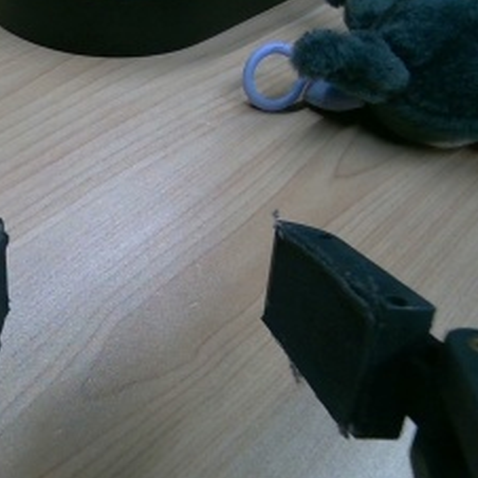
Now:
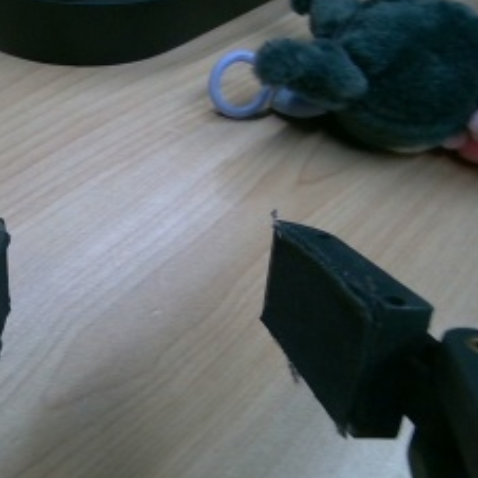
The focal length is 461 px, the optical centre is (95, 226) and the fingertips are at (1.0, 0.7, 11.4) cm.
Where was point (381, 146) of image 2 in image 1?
[420, 140]
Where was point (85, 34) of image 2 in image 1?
[117, 25]
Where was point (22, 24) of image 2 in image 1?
[53, 14]
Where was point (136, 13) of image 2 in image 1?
[170, 3]
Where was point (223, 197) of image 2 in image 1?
[258, 190]
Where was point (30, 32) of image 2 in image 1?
[61, 22]
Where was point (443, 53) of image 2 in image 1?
out of view
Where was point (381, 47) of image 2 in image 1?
[425, 39]
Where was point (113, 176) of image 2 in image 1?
[147, 167]
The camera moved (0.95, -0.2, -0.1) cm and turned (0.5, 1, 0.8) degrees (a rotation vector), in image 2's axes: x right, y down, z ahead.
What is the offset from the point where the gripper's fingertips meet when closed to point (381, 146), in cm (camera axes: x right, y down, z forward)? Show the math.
Same point in image 1: (420, 140)
Lens distortion: small
With the camera's turn undone = (420, 140) rotated by (-0.5, -1, -0.8) degrees = (406, 141)
Parallax in x = 406 - 381 = 25 px
Pixels from centre = 406 - 95 = 311 px
Depth = (focal length · move right - pixels from centre · move ahead) / parallax = (461 · 0.95 - 311 · (-0.1)) / 25 = (437.95 - (-31.1)) / 25 = 469.05 / 25 = 18.8 cm
Right of the camera = (x - centre x) · depth / focal length = (381 - 95) · 18.8 / 461 = 11.7 cm
Down from the camera = (y - centre y) · depth / focal length = (146 - 226) · 18.8 / 461 = -3.3 cm
From the fingertips = (right, down, depth) - fingertips = (11.7, -3.3, 18.8) - (1.0, 0.7, 11.4) = (10.7, -4.0, 7.4) cm
Between the fingers? no
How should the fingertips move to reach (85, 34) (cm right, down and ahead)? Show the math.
Same point in image 1: (117, 25)
Lens distortion: small
With the camera's turn undone = (117, 25) rotated by (-0.5, -1, -0.8) degrees = (106, 30)
Parallax in x = 106 - 85 = 21 px
Pixels from centre = 106 - 95 = 11 px
Depth = (focal length · move right - pixels from centre · move ahead) / parallax = (461 · 0.95 - 11 · (-0.1)) / 21 = (437.95 - (-1.1)) / 21 = 439.05 / 21 = 20.9 cm
Right of the camera = (x - centre x) · depth / focal length = (85 - 95) · 20.9 / 461 = -0.5 cm
Down from the camera = (y - centre y) · depth / focal length = (34 - 226) · 20.9 / 461 = -8.7 cm
From the fingertips = (right, down, depth) - fingertips = (-0.5, -8.7, 20.9) - (1.0, 0.7, 11.4) = (-1.5, -9.4, 9.5) cm
Between the fingers? no
